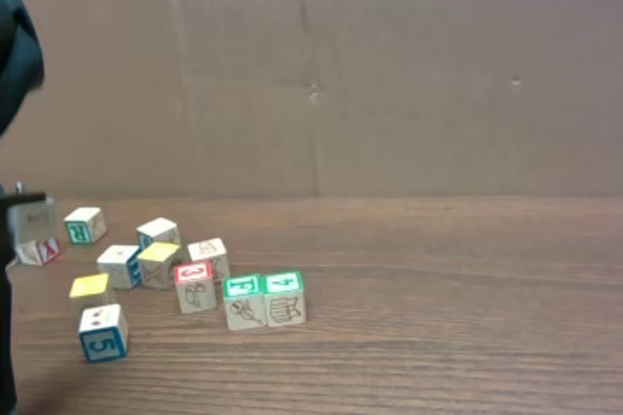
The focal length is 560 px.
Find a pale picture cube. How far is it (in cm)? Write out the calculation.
Position in the image: (104, 329)
Opposite edges: (103, 306), (103, 360)
Size in the image = 360 − 306 = 54 px
Actual size ≈ 4.1 cm
Distance from the camera = focal length × actual size / size in the image = 560 × 4.1 / 54 = 42.5 cm
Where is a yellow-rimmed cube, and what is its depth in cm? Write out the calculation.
Position in the image: (92, 294)
Opposite edges: (69, 295), (110, 288)
Size in the image = √((110 − 69)² + (295 − 288)²) = 42 px
Actual size ≈ 3.4 cm
Distance from the camera = focal length × actual size / size in the image = 560 × 3.4 / 42 = 45.3 cm
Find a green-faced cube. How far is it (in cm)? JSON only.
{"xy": [85, 222], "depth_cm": 59.9}
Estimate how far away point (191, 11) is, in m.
0.585
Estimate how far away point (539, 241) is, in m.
0.485
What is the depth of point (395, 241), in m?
0.523
